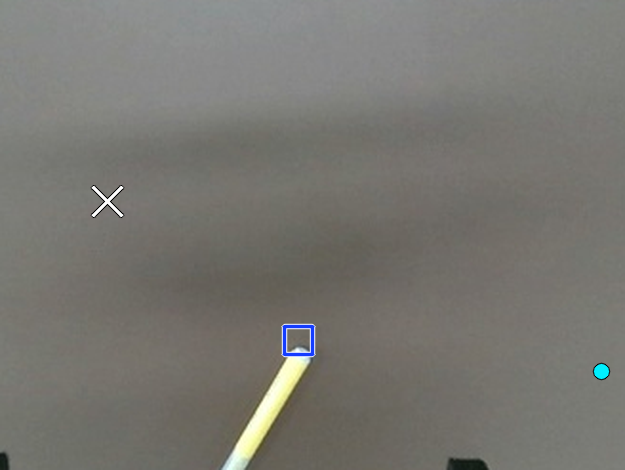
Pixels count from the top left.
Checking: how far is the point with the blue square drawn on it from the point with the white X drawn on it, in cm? 17.3
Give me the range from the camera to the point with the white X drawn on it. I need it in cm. 51.7
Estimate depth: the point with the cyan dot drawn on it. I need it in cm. 57.4
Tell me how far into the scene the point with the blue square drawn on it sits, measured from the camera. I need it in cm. 55.7
